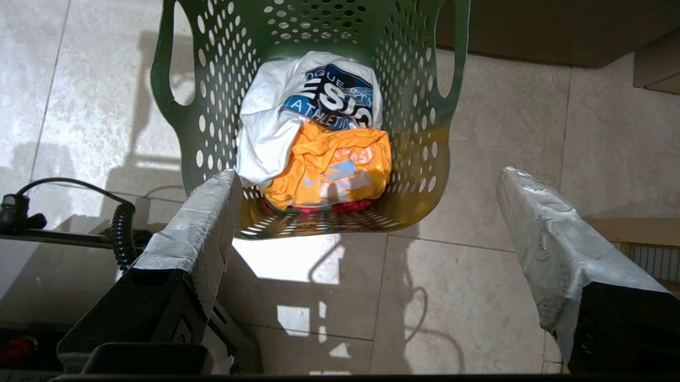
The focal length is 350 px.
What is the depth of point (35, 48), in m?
0.637
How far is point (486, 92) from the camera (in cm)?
67.7
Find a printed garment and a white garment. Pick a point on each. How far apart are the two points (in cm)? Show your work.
Printed garment: pixel (338, 168), depth ≈ 51.0 cm
White garment: pixel (284, 81), depth ≈ 54.5 cm
Difference across the image ≈ 16.6 cm
Depth difference = 54.5 - 51.0 = 3.5 cm
Total distance = sqrt(difference across the image^2 + depth difference^2) = sqrt(16.6^2 + 3.5^2) = 17.0 cm
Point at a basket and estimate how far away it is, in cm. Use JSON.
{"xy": [248, 32], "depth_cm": 54.1}
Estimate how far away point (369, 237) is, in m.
0.653
